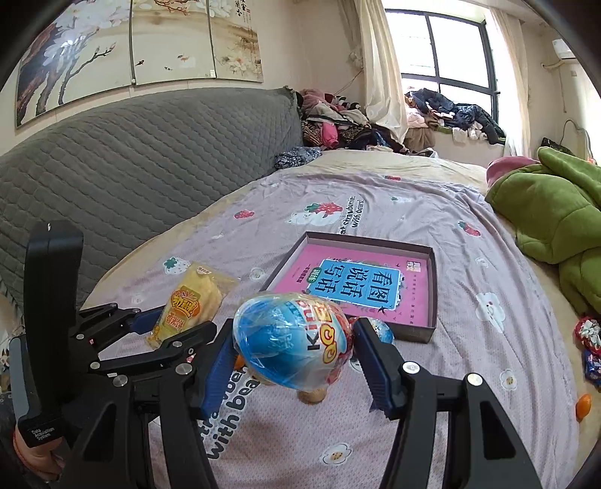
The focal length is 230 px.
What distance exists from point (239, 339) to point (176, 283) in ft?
1.52

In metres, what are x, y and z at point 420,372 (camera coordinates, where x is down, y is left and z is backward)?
(0.041, -0.045, -0.070)

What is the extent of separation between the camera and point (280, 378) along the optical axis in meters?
0.10

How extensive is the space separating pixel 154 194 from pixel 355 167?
0.99 meters

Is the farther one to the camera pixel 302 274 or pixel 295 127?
pixel 295 127

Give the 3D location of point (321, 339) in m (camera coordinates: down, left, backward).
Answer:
(0.034, -0.010, -0.099)

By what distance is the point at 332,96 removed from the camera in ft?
5.89

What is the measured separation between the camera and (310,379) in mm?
97

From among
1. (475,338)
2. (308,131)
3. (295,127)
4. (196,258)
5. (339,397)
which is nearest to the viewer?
(339,397)

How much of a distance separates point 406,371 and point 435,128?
9.542 feet

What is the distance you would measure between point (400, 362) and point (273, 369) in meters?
0.05

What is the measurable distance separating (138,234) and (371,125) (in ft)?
7.09

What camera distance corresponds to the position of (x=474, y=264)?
40.7cm

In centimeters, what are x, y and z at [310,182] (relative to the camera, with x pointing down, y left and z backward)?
(-33.9, -5.1, -92.6)

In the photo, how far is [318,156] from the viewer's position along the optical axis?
4.937ft

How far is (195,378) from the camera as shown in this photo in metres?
0.07

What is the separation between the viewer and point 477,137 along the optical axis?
1.74 meters

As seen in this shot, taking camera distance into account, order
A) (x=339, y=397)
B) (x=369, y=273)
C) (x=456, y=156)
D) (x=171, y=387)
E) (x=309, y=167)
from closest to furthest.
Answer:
1. (x=171, y=387)
2. (x=339, y=397)
3. (x=369, y=273)
4. (x=309, y=167)
5. (x=456, y=156)

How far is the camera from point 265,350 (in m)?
0.09

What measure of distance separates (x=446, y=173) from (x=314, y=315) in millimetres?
1311

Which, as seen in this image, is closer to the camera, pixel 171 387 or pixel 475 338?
pixel 171 387

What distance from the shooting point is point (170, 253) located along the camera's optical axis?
0.58 meters
